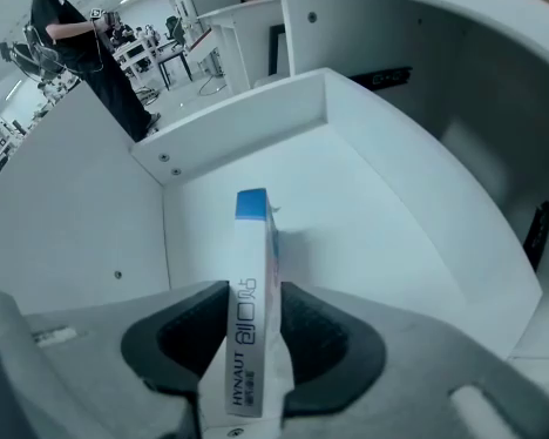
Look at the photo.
Point to a small box, then give the depth in m. -> 251,227, 0.111 metres
Depth to pixel 278,229, please. Measure in m. -> 0.200 metres
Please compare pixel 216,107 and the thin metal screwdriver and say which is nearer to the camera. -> not in view
